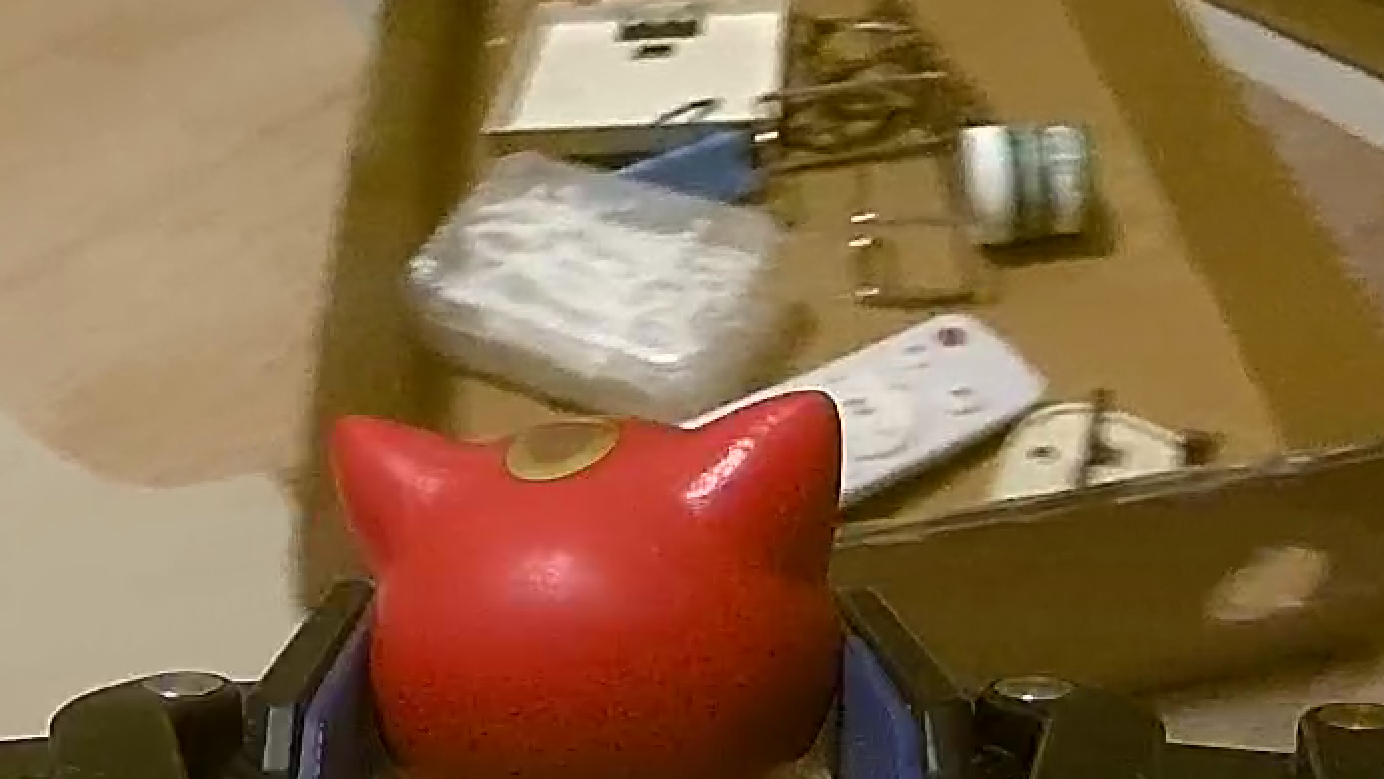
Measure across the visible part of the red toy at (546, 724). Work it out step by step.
True size ≈ 3.6 cm
Endpoints: (384, 734), (827, 708)
Size in the image = √((827 - 384)² + (734 - 708)²) = 444 px
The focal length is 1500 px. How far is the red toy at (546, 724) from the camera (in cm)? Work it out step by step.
Distance = focal length · true size / size in the image = 1500 · 3.6 / 444 = 12.2 cm
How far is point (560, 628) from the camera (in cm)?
11.2
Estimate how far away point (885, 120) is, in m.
0.439
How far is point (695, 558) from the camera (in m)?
0.116
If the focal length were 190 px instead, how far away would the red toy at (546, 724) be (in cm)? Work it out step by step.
Distance = focal length · true size / size in the image = 190 · 3.6 / 444 = 1.5 cm
